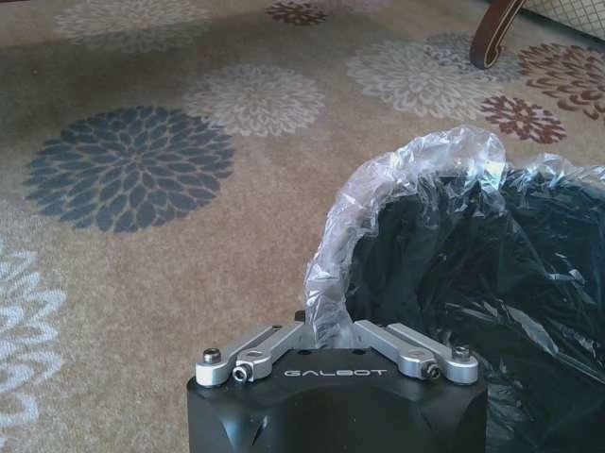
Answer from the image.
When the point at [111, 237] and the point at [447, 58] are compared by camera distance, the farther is the point at [447, 58].
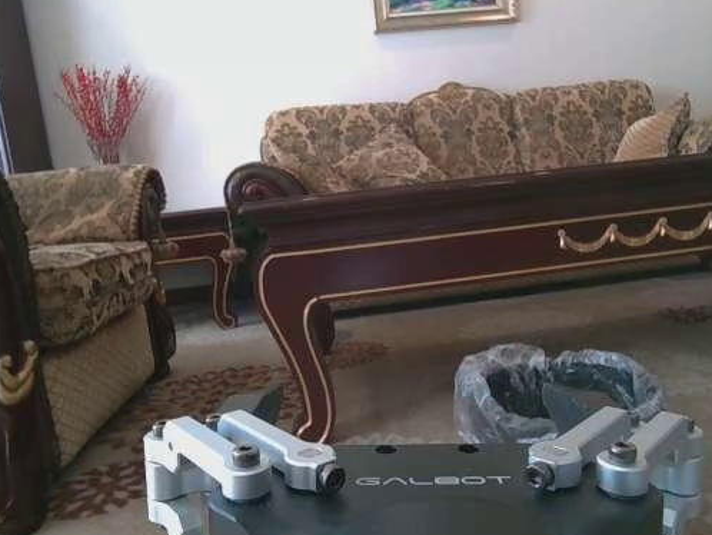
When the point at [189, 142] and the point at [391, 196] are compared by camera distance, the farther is the point at [189, 142].
